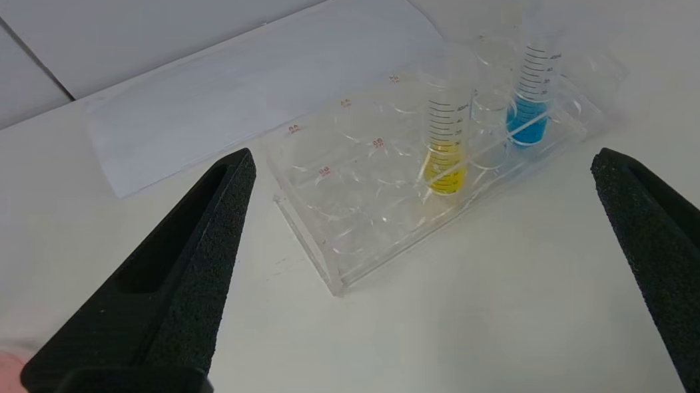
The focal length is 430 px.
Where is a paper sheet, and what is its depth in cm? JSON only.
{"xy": [248, 92], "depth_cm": 36.3}
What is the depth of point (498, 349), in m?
0.268
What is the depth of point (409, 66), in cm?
38.6
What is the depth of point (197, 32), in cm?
37.9
